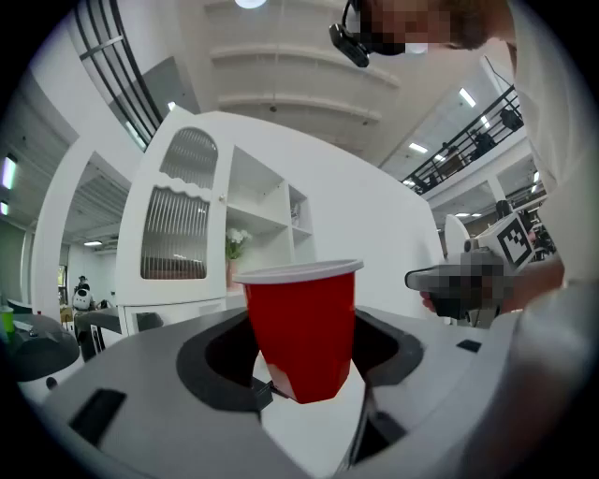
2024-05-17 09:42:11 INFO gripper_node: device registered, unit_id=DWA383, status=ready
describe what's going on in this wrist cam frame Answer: A red cup with a white rim sits between the grey and black jaws of a gripper in the foreground. Behind it is a white cabinet with an arched, ribbed-glass door and open shelves holding some white flowers. On the right, a person wearing head-mounted gear is leaning in, and a black and white marker is visible near their arm.
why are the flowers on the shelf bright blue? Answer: They aren't blue, the flowers by the shelf are white.
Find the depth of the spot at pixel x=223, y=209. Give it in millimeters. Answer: Approx. 444 mm.
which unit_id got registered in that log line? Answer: The registered unit_id is DWA383.
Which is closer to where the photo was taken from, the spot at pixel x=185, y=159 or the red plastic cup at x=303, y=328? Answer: The red plastic cup at x=303, y=328.
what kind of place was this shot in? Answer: It's a large indoor space with white walls, a high ceiling and a railed upper level.
